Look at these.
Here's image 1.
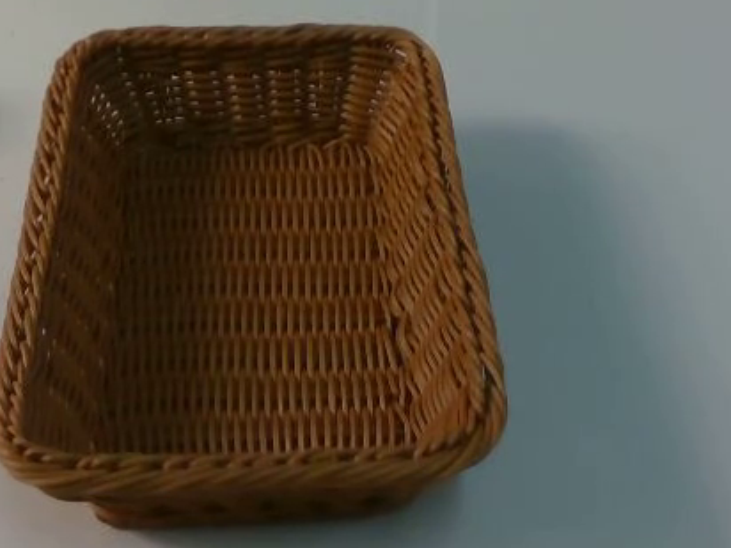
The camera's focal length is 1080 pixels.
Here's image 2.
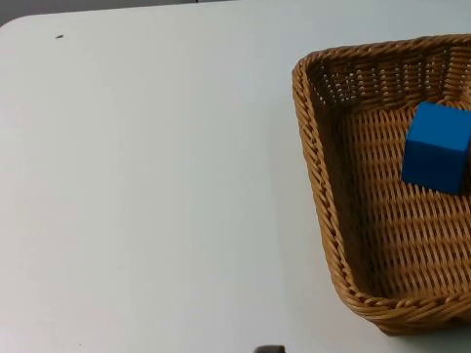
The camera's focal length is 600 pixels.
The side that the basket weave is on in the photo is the right.
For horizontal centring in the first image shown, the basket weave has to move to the right.
